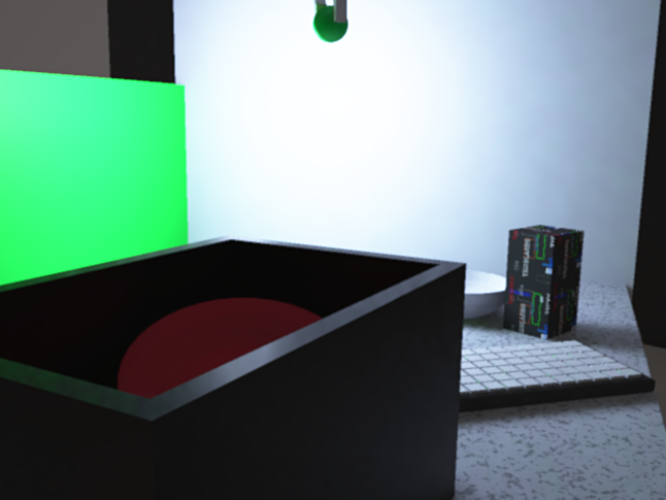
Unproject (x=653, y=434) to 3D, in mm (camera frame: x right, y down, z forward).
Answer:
(277, 160, 632)

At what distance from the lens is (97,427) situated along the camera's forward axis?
0.807 ft

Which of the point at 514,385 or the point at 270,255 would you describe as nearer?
the point at 270,255

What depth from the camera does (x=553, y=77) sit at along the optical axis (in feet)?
3.89

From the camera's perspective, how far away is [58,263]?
1085 millimetres

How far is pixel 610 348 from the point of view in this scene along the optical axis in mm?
864

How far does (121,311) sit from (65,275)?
52 mm

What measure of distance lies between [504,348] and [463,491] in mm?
295

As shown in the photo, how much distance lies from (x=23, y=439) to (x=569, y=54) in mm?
1099

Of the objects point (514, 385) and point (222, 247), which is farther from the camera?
point (514, 385)

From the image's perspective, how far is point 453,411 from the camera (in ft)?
1.63

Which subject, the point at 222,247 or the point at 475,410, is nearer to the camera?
the point at 222,247

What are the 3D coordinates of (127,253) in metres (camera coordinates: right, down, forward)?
(-0.354, 0.005, 1.253)

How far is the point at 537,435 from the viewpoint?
2.053ft

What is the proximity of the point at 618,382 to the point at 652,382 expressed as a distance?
0.127ft

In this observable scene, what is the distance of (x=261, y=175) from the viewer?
1377 mm

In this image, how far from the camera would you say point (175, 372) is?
0.46 m
